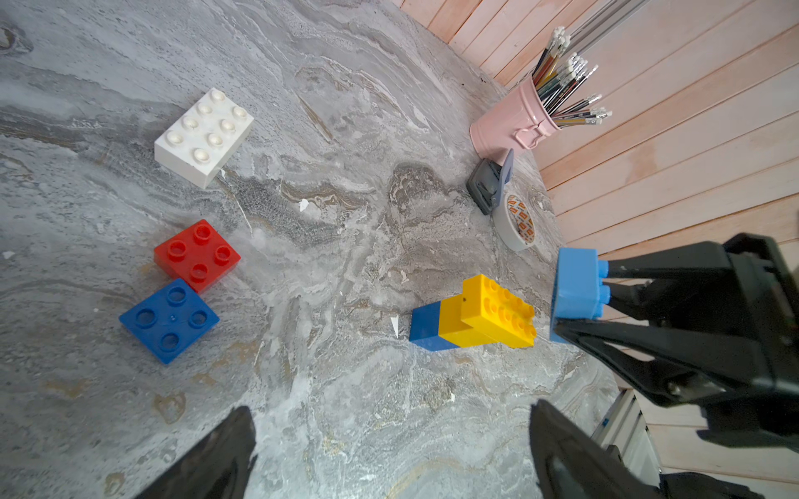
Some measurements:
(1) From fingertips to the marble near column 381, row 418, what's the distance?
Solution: Around 5.9 inches to the marble near column 381, row 418.
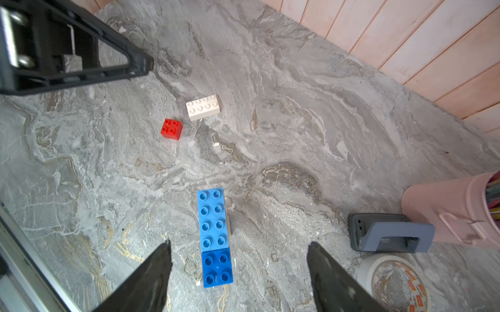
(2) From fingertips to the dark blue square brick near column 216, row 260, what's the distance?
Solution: Around 4.7 inches to the dark blue square brick near column 216, row 260.
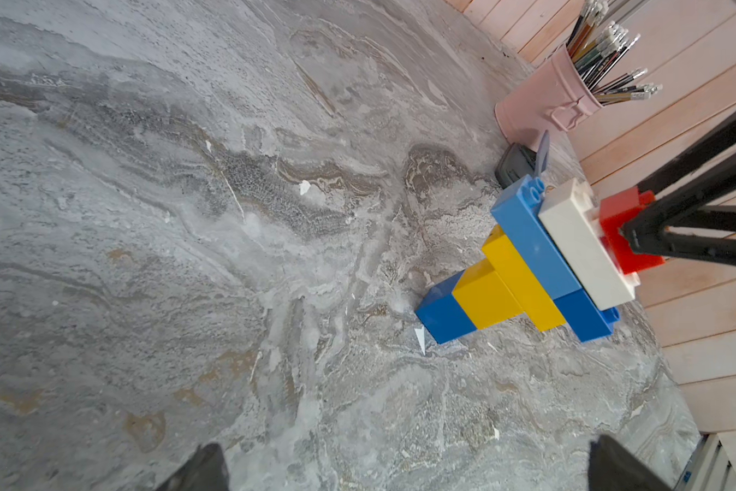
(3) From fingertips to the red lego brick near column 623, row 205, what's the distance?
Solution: Around 6.2 inches to the red lego brick near column 623, row 205.
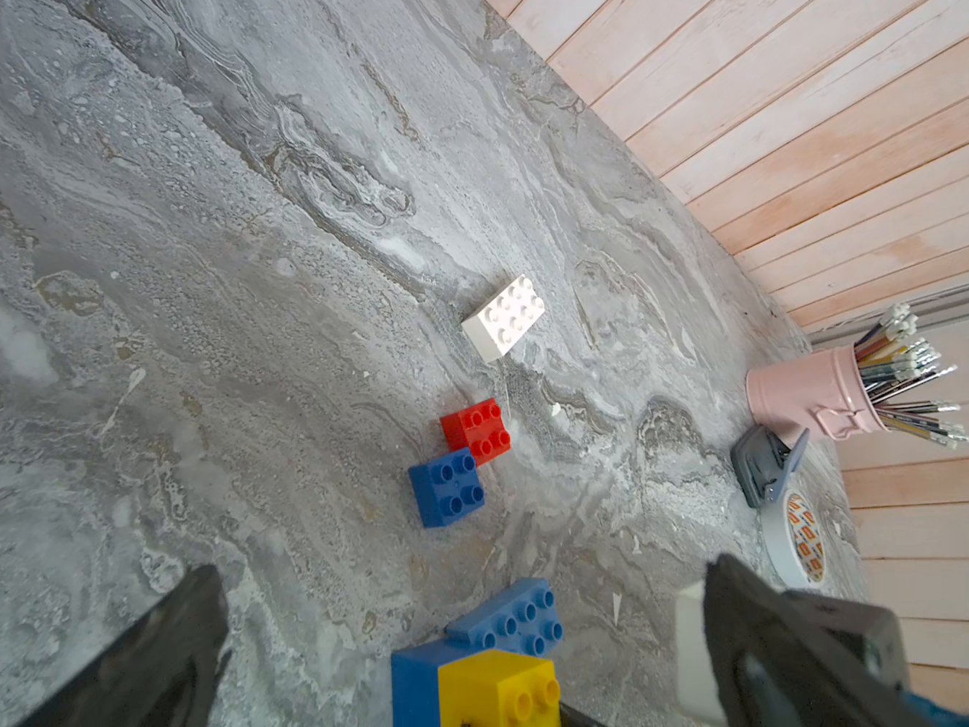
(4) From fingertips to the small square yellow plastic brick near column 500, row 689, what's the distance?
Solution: Around 4.9 inches to the small square yellow plastic brick near column 500, row 689.
